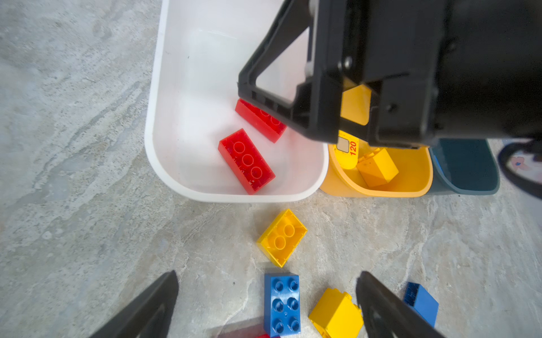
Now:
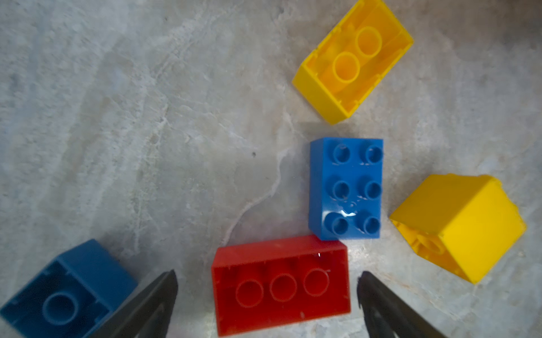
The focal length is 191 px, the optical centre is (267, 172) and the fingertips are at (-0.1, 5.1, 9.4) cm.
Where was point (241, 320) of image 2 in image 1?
out of view
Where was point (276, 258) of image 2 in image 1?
out of view
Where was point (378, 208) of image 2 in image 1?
[298, 315]
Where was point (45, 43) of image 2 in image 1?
[125, 226]
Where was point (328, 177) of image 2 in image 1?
[273, 299]
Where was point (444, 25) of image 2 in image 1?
[325, 209]
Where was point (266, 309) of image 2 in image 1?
out of view
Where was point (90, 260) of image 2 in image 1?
out of view
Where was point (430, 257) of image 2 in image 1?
out of view
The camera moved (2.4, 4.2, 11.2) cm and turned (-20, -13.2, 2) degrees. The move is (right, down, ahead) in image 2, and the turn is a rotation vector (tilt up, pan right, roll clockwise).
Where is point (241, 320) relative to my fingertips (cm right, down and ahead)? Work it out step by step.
Match in image 1: out of view, so can't triangulate
Estimated depth ≈ 8.9 cm
Right of the camera ≈ -1.2 cm
Down from the camera ≈ 6.5 cm
Offset = (right, down, depth) - fingertips = (-1.2, 6.5, 8.9) - (-0.1, 5.1, 9.4) = (-1.1, 1.4, -0.5) cm
If I closed now, would that point be between the fingertips? maybe
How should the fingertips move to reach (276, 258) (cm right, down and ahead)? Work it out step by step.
Match in image 1: out of view, so can't triangulate
Estimated depth ≈ 8.8 cm
Right of the camera ≈ 0.5 cm
Down from the camera ≈ 3.7 cm
Offset = (right, down, depth) - fingertips = (0.5, 3.7, 8.8) - (-0.1, 5.1, 9.4) = (0.6, -1.4, -0.6) cm
If I closed now, would that point be between the fingertips? maybe
